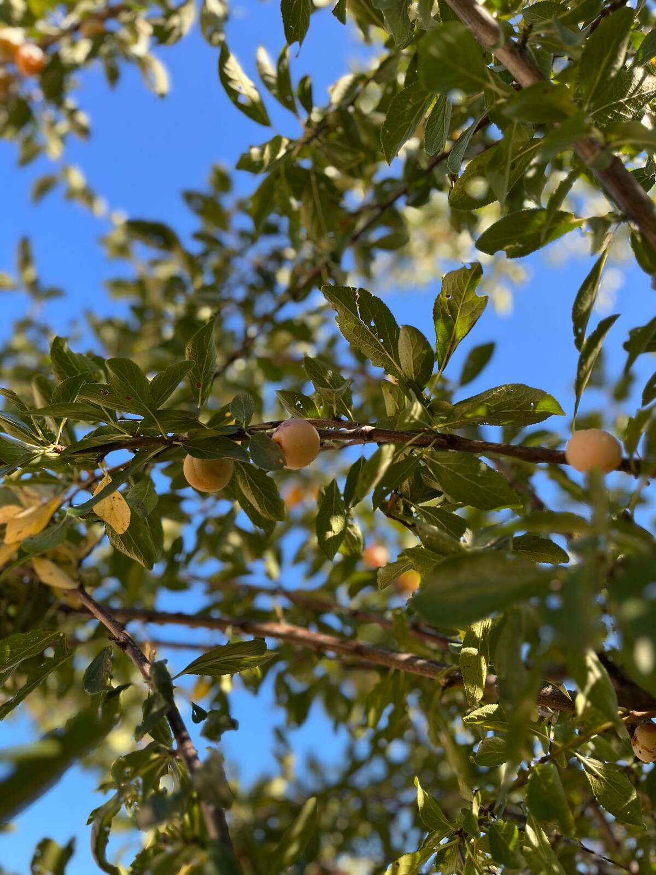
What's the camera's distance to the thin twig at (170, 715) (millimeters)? 399 mm
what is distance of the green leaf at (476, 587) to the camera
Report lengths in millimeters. 330 mm
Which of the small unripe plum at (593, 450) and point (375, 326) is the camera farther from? Point (375, 326)
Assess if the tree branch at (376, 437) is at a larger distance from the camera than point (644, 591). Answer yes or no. Yes
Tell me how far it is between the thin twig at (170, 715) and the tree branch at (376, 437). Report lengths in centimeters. 14.6 cm
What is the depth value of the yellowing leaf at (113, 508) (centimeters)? 45.9 cm
